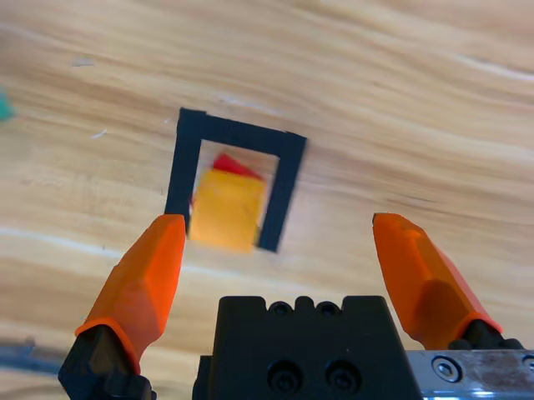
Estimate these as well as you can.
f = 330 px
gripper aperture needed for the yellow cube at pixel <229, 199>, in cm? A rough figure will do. 4 centimeters
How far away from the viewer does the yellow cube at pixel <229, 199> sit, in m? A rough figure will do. 0.19 meters
